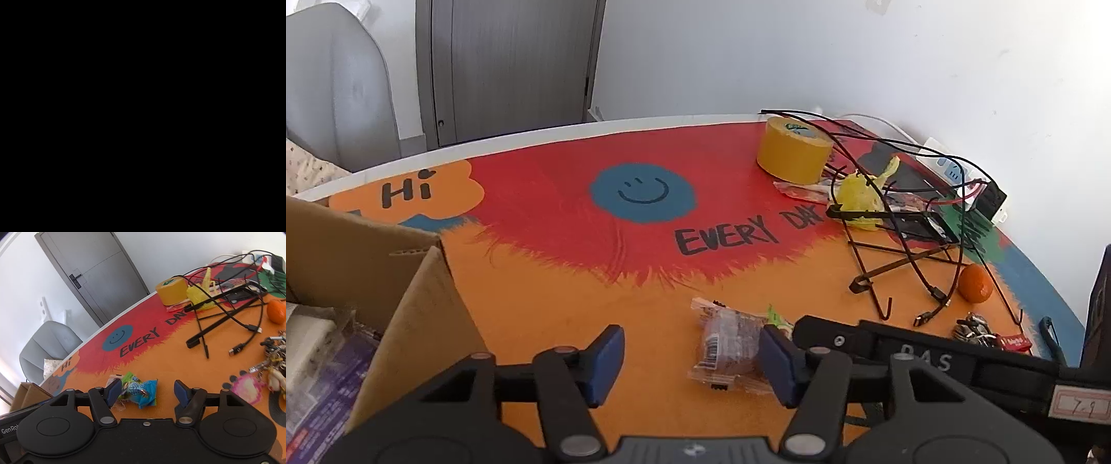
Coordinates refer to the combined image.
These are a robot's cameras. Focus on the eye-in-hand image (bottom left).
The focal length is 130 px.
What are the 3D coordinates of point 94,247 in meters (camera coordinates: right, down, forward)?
(-0.670, -1.314, 1.241)

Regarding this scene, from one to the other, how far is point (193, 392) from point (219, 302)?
0.224 meters

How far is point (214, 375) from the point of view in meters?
0.153

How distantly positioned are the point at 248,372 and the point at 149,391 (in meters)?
0.129

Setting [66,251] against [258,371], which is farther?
[66,251]

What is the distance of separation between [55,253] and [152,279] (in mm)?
1344

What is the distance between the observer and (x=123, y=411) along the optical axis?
7.05 inches

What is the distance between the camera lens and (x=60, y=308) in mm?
1463

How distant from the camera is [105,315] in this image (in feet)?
5.858

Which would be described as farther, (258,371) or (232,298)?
(232,298)

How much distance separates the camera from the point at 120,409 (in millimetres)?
178

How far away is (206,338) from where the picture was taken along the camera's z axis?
199 millimetres

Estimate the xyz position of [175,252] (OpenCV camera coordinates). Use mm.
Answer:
(192, -653, 701)

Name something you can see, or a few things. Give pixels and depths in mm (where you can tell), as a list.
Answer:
- blue snack packet (143, 391): 160 mm
- yellow tape roll (170, 290): 291 mm
- yellow plastic bag (198, 294): 242 mm
- green snack packet (129, 379): 178 mm
- pink charm (248, 389): 115 mm
- black wire stand (220, 321)

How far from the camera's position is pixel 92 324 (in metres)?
1.767

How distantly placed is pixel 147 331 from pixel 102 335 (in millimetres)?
172

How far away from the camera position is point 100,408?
0.065m

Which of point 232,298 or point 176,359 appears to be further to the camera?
point 232,298
